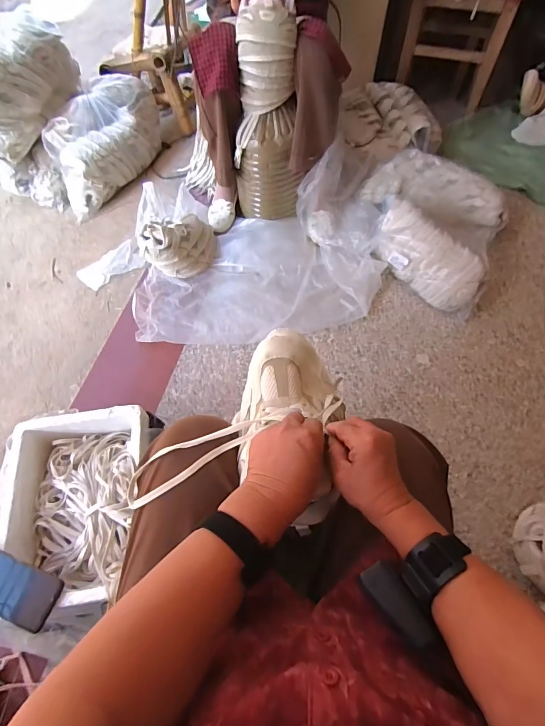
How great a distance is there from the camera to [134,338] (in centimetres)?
103.5

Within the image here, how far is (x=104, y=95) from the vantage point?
1269mm

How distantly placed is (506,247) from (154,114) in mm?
1289

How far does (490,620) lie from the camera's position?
0.29 m

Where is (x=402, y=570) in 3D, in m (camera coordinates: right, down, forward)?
(0.117, 0.186, 0.341)

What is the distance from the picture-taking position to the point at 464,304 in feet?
3.34

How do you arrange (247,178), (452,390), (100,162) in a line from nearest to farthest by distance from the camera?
1. (452,390)
2. (247,178)
3. (100,162)

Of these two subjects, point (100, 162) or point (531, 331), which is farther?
point (100, 162)

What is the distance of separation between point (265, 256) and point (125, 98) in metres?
0.78

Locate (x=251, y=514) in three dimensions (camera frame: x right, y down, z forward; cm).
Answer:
(-1.9, 13.6, 34.2)

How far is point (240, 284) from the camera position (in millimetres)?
1119

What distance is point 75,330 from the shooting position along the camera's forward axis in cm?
108.3

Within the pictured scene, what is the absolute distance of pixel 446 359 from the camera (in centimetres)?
99.8

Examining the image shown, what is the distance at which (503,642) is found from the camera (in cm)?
27.6

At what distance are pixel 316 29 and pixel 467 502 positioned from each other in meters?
1.07

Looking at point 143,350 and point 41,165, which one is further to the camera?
point 41,165

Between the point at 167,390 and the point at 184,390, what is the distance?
0.04m

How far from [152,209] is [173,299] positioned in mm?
332

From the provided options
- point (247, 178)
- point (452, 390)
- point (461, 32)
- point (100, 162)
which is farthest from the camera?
point (461, 32)

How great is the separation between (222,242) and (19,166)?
749mm

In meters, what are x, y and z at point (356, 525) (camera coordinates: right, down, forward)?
(0.095, 0.182, 0.428)

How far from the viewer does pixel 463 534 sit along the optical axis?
0.80 metres

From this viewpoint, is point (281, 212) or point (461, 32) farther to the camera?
point (461, 32)
